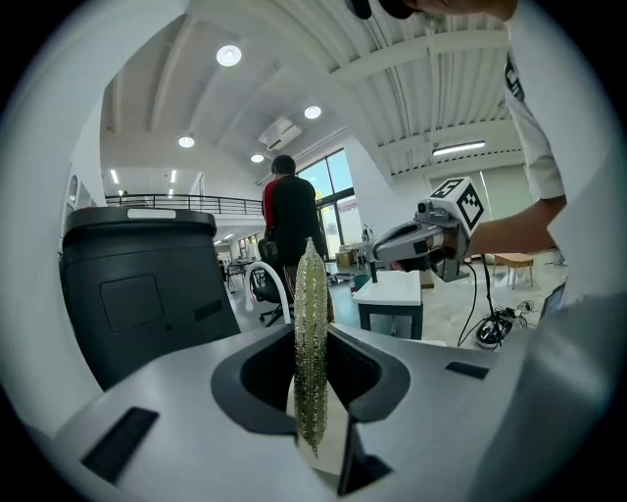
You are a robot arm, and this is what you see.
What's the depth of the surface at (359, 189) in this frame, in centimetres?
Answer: About 465.0 centimetres
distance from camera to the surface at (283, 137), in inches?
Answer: About 187.4 inches
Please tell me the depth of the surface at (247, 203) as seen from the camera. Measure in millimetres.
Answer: About 6167 millimetres
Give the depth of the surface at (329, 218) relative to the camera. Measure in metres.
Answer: About 5.931 metres
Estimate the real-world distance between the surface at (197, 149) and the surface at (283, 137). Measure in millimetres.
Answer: About 3275 millimetres
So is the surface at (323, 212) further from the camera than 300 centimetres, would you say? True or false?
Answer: True
